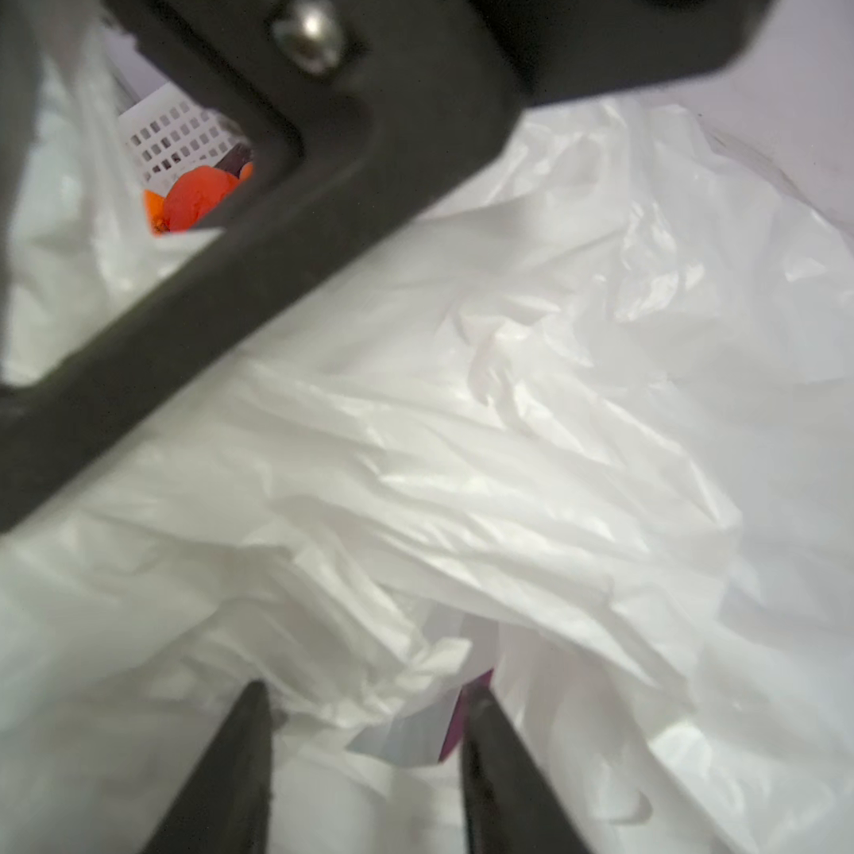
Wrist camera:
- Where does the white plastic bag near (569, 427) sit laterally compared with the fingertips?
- Roughly 3.6 cm right for the white plastic bag near (569, 427).
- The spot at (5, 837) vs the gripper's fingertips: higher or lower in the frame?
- In the frame, the spot at (5, 837) appears lower than the gripper's fingertips.
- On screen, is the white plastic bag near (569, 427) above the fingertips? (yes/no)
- Yes.
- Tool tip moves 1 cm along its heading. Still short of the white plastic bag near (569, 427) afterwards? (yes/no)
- yes
